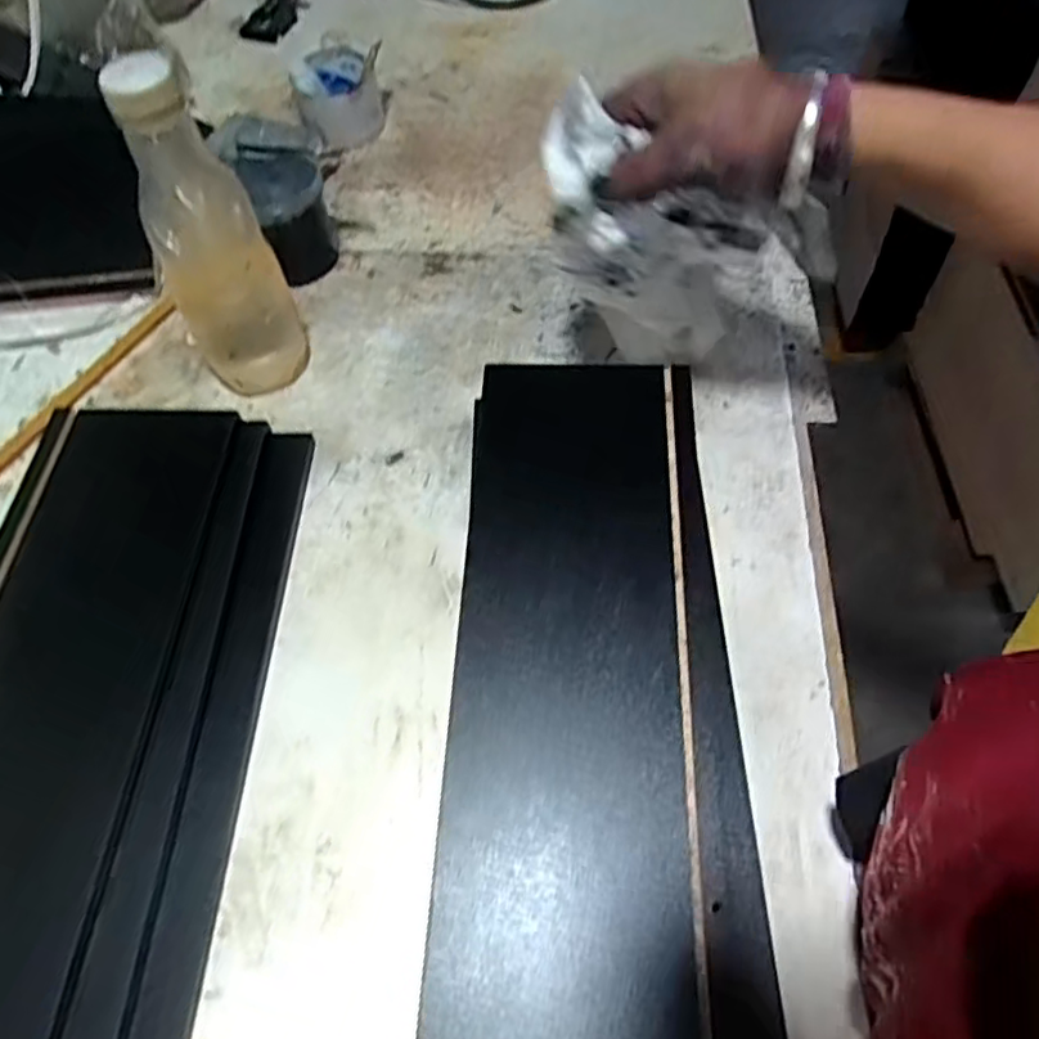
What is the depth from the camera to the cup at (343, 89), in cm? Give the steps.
Edges: (337, 43), (337, 151)
Physical span across the view ≈ 11.2 cm
Span in pixels = 151 - 43 = 108 px
Focal length ≈ 790 px
Distance from the camera = focal length × physical span / span in pixels = 790 × 11.2 / 108 = 81.9 cm
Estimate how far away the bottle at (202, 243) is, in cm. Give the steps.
Edges: (121, 55), (273, 391)
Physical span across the view ≈ 24.7 cm
Span in pixels = √((273 - 121)² + (391 - 55)²) = 369 px
Distance from the camera = focal length × physical span / span in pixels = 790 × 24.7 / 369 = 52.9 cm
